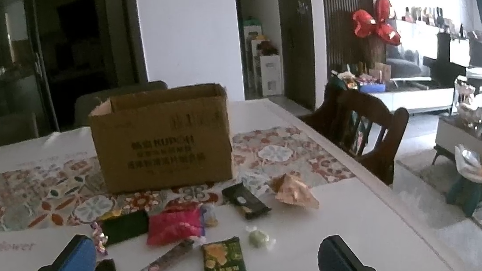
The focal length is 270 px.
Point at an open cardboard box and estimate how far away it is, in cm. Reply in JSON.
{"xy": [161, 138], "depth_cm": 43.5}
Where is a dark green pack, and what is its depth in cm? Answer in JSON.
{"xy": [124, 227], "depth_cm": 37.9}
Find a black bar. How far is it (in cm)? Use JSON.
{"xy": [245, 200], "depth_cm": 40.7}
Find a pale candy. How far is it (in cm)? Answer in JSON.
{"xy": [260, 238], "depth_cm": 33.0}
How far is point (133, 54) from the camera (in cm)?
157.7
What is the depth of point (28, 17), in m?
1.387
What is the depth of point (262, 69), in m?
3.669
